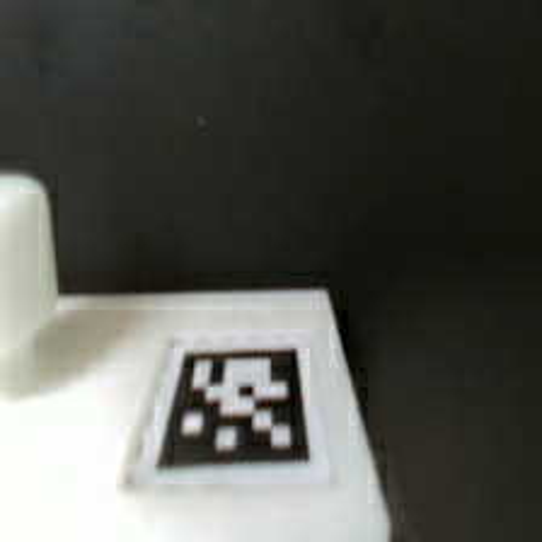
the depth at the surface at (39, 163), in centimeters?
around 8.4 cm
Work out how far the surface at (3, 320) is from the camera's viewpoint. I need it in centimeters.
around 6.4 cm
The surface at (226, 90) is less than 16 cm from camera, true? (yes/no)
yes
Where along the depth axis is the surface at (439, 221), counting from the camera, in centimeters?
around 8.5 cm
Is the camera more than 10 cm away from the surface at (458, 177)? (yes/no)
no
